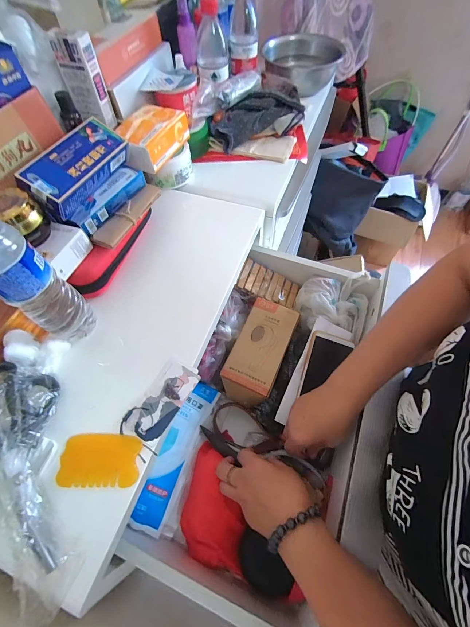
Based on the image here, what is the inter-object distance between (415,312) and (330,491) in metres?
0.28

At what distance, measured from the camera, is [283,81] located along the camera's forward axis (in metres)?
0.63

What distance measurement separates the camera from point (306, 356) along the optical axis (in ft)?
1.54

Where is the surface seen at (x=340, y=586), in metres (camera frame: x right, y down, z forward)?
(0.098, 0.252, 0.257)

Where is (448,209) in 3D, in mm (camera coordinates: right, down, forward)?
(1358, -663, 1768)

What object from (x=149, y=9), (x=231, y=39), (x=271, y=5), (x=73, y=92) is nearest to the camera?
(x=73, y=92)

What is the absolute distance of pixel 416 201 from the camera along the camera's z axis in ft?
4.42

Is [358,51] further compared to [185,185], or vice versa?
[358,51]

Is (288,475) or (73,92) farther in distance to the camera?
(73,92)

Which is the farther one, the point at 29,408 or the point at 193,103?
the point at 193,103

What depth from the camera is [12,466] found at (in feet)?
0.96

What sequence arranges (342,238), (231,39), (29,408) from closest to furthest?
(29,408) < (231,39) < (342,238)

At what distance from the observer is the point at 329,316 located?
19.12 inches

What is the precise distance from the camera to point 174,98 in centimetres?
52.3

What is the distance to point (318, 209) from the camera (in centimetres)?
118.4

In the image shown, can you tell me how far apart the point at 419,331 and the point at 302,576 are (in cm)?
28.8

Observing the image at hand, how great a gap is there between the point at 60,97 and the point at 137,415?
1.575 feet

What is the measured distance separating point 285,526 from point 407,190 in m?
1.64

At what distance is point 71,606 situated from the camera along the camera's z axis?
263 mm

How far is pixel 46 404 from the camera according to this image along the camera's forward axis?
34.1 cm

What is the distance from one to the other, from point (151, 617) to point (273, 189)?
0.77 metres

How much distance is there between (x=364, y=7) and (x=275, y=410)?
4.041 feet

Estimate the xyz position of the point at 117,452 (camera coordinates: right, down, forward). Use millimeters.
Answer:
(-138, 163, 328)
